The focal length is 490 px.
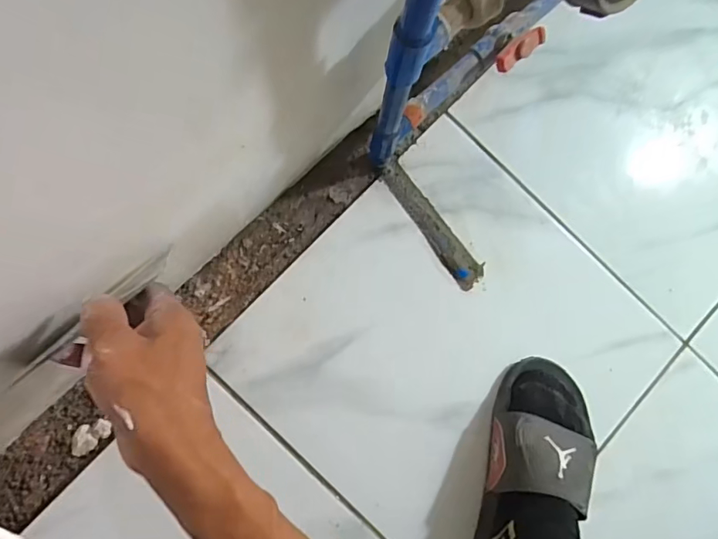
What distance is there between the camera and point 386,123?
1.471ft

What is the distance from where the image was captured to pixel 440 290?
21.79 inches

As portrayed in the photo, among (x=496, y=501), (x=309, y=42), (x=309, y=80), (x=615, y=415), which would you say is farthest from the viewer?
(x=615, y=415)

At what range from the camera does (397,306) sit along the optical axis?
54.9 cm

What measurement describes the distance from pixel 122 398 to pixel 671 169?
61.3 cm

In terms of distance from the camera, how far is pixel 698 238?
0.57 metres

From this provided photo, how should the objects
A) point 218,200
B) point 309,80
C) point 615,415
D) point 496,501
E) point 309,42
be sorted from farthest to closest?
point 615,415, point 496,501, point 218,200, point 309,80, point 309,42

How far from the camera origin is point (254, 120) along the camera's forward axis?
0.33m

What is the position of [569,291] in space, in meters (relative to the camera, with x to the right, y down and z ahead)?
(0.238, 0.025, 0.556)

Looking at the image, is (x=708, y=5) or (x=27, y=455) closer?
(x=27, y=455)

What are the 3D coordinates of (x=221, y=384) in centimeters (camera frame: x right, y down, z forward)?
(-14.7, 12.2, 52.5)

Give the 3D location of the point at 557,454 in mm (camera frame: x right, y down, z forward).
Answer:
(194, 180, 480)

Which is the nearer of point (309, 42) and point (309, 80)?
point (309, 42)

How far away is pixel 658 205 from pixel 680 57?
7.53 inches

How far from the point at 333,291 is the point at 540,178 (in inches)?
10.92

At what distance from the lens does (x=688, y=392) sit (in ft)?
1.86

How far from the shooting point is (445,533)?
53.5cm

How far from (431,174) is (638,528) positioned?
459 mm

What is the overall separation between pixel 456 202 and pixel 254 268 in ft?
0.80

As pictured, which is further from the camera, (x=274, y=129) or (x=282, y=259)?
(x=282, y=259)

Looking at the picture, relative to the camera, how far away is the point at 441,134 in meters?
0.57

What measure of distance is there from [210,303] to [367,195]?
0.701ft

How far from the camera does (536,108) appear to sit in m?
0.58
